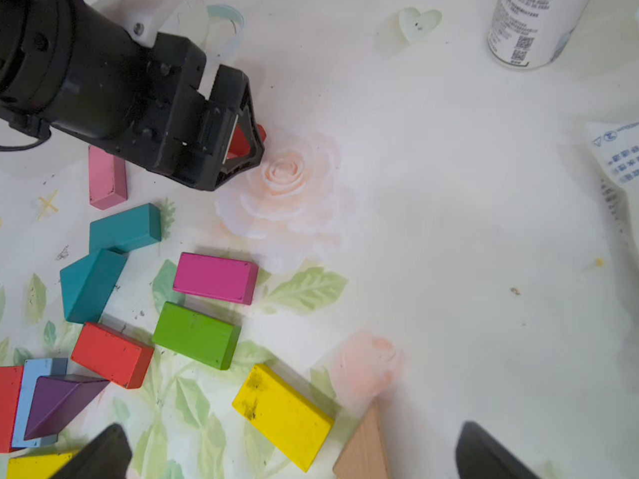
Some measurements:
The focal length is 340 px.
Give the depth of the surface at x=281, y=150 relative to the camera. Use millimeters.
It's 274 mm away.
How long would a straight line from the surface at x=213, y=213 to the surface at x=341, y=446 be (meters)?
Around 0.183 m, point to point.
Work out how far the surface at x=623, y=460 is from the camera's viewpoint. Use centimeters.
It's roughly 18.4 cm from the lens.
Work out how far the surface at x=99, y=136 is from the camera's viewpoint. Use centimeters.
Somewhere near 17.7 cm.
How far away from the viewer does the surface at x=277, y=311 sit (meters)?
I'd estimate 0.238 m.
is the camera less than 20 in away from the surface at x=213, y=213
Yes.
